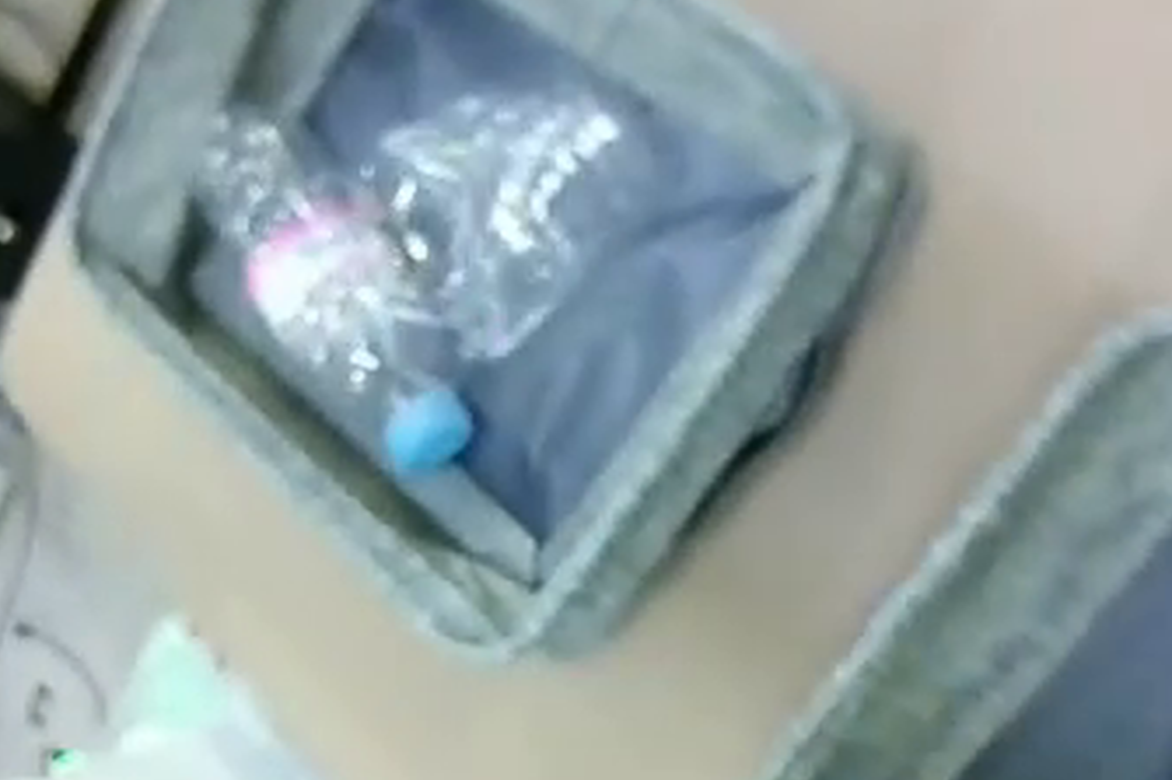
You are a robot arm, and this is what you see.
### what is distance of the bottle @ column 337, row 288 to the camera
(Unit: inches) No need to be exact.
19in.

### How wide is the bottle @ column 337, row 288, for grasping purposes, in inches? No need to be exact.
2in.

